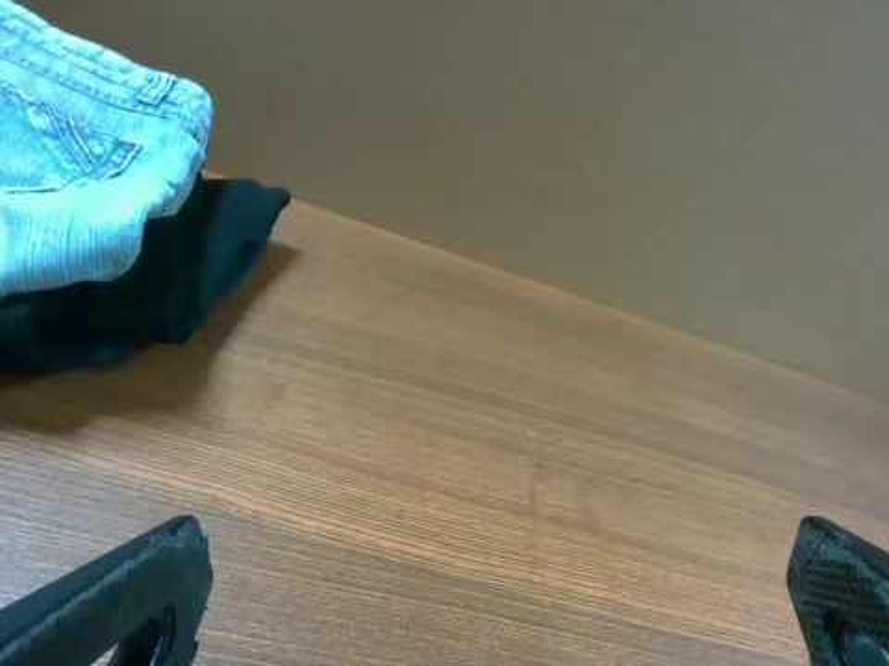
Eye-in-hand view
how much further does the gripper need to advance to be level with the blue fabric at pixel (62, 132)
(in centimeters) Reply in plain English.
Moving straight along its axis, the tool tip reaches the level of the blue fabric at pixel (62, 132) after 29.5cm.
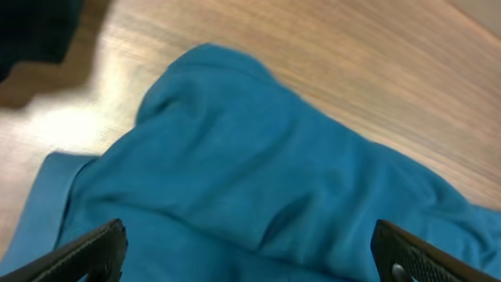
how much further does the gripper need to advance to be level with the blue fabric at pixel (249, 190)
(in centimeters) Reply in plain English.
Moving straight along its axis, the tool tip reaches the level of the blue fabric at pixel (249, 190) after 14.9cm.
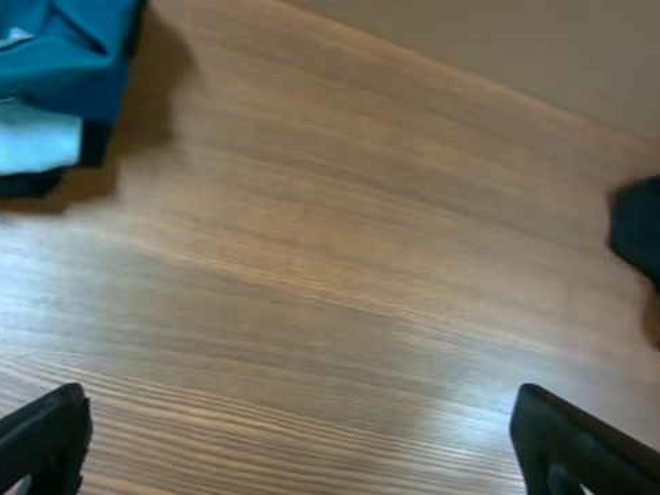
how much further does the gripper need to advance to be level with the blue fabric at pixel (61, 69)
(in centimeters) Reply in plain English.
Moving straight along its axis, the tool tip reaches the level of the blue fabric at pixel (61, 69) after 30.5cm.
